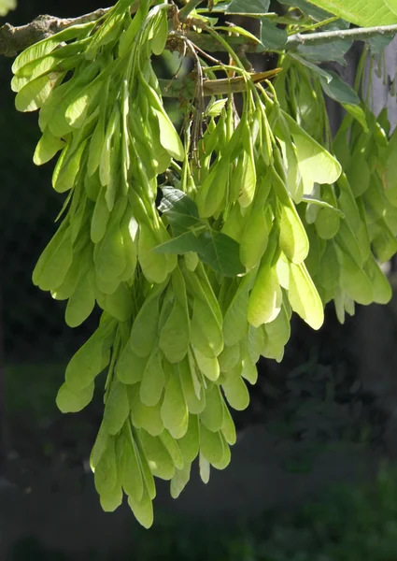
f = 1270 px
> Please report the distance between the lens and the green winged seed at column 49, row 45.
21.3 in
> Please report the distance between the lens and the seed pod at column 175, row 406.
19.4 in
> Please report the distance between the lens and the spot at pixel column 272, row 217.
19.3 in
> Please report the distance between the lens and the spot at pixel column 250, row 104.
19.7 in
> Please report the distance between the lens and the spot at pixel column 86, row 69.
20.1 in
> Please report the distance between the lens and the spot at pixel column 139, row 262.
19.2 in
